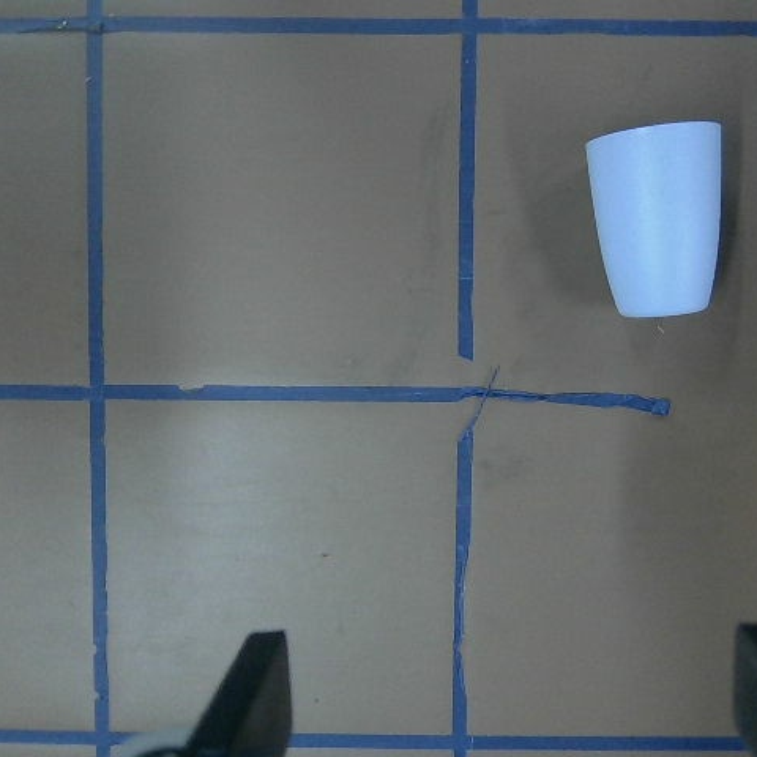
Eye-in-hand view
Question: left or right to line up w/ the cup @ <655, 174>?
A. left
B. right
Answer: B

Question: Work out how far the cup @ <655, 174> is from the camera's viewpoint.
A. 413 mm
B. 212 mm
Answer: A

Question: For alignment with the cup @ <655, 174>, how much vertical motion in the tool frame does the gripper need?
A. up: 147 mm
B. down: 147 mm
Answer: A

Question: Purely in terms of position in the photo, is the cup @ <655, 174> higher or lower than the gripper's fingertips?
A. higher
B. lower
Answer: A

